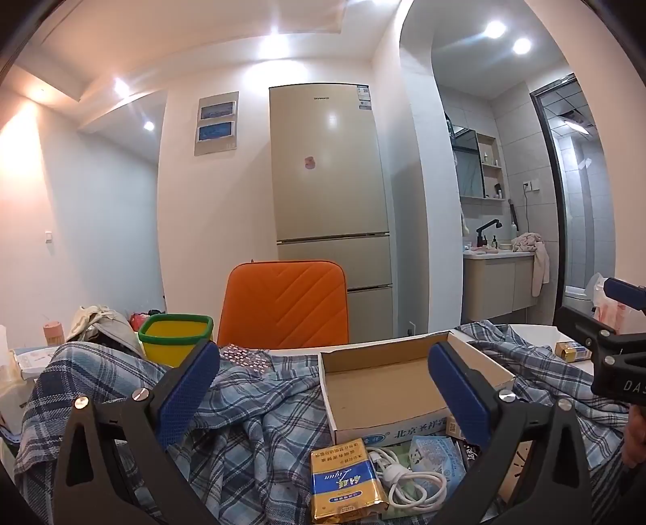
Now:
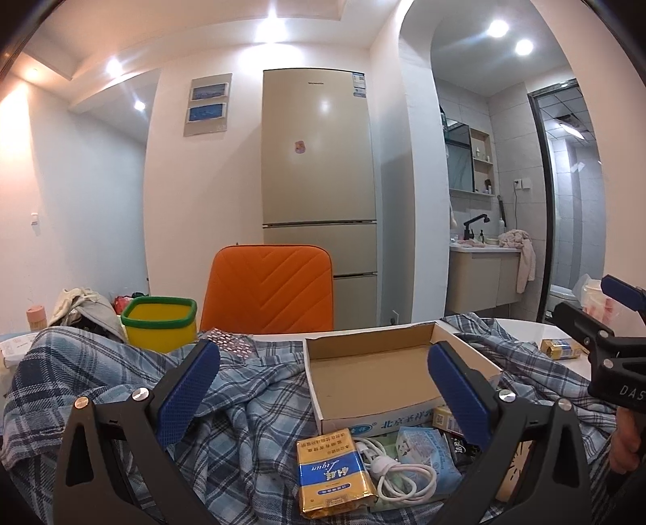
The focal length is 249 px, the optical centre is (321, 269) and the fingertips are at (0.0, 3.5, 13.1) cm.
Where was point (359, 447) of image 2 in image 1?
[372, 456]
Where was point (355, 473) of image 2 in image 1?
[367, 481]
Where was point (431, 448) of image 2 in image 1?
[443, 455]
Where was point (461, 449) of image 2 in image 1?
[473, 456]
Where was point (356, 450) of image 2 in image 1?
[369, 459]
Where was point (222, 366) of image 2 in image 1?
[238, 380]
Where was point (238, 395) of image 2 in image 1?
[254, 408]
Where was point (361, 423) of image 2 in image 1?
[374, 433]
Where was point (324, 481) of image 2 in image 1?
[336, 489]
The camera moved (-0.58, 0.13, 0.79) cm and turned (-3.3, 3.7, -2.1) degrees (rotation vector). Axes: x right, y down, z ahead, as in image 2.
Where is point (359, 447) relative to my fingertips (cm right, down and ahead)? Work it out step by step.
Match in image 1: (372, 456)
Lens distortion: too large to triangulate
Depth by eye ≈ 19.6 cm
Right of the camera ≈ 3.8 cm
Down from the camera ≈ 17.4 cm
From the fingertips = (right, down, depth) - fingertips = (3.8, 17.4, 19.6) - (0.0, 3.5, 13.1) = (3.8, 13.9, 6.5) cm
Would closing now pinch that exact spot? no
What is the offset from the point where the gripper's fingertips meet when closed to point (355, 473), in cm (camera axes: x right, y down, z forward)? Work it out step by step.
Match in image 1: (367, 481)
Lens distortion: too large to triangulate
Depth by eye ≈ 14.4 cm
Right of the camera ≈ 2.7 cm
Down from the camera ≈ 15.9 cm
From the fingertips = (right, down, depth) - fingertips = (2.7, 15.9, 14.4) - (0.0, 3.5, 13.1) = (2.7, 12.4, 1.3) cm
Would closing now pinch that exact spot? no
